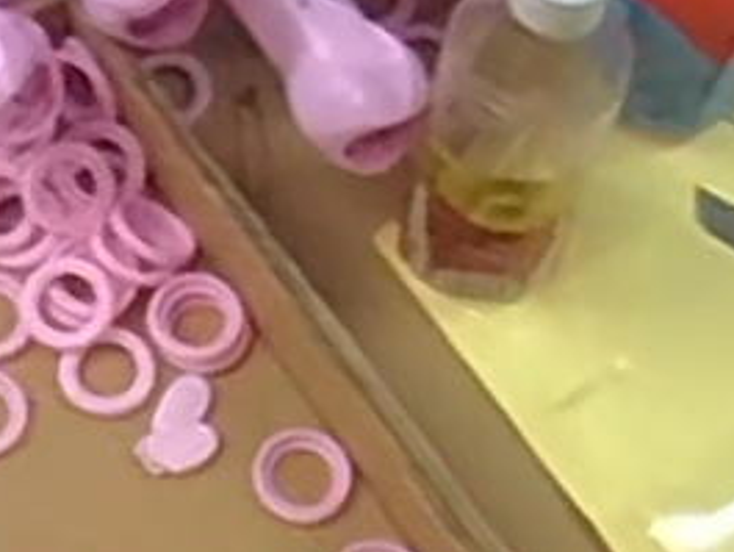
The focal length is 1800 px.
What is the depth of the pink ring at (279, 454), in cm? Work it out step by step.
Edge pixels: (250, 476), (355, 476)
Actual size ≈ 4.1 cm
Apparent size = 355 - 250 = 105 px
Depth = focal length · actual size / apparent size = 1800 · 4.1 / 105 = 70.3 cm
